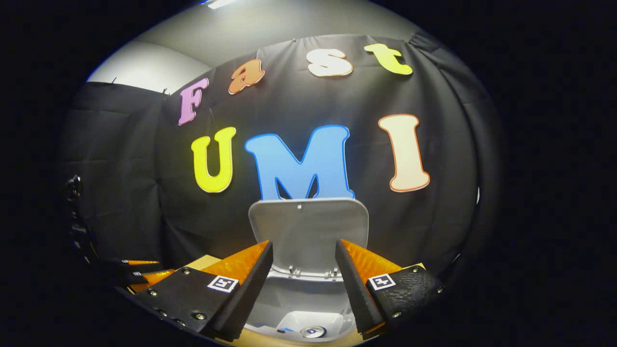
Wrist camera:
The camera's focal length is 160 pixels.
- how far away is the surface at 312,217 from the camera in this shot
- 21.5 centimeters
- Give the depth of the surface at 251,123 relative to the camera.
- 51.6 centimeters
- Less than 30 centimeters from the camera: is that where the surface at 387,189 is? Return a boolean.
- false
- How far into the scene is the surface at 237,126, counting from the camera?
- 52.9 centimeters
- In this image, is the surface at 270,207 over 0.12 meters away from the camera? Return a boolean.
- true
